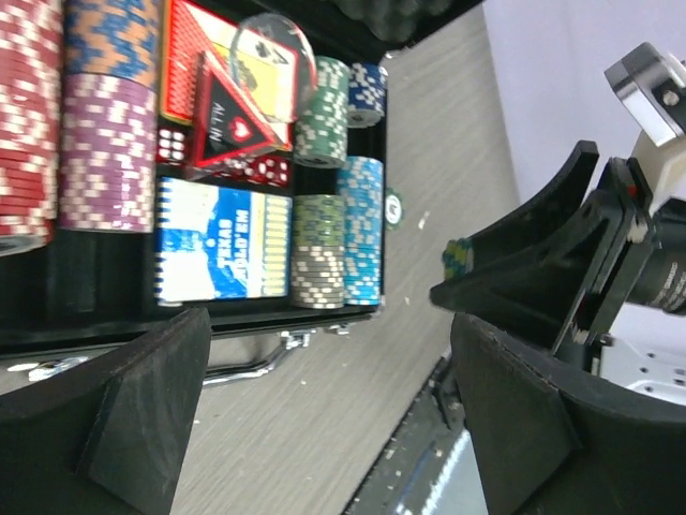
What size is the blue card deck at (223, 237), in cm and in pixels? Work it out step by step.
Physical size ≈ 6.5 cm
Opposite edges: (222, 300), (225, 187)
Apparent size = √((225 − 222)² + (300 − 187)²) = 113 px
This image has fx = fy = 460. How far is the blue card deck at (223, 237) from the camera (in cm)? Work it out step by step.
Distance from the camera = focal length × physical size / apparent size = 460 × 6.5 / 113 = 26.5 cm
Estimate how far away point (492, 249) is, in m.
0.318
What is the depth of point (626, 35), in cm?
56.3
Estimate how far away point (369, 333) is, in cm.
42.5
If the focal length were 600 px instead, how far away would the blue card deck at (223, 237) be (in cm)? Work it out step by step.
Distance from the camera = focal length × physical size / apparent size = 600 × 6.5 / 113 = 34.5 cm
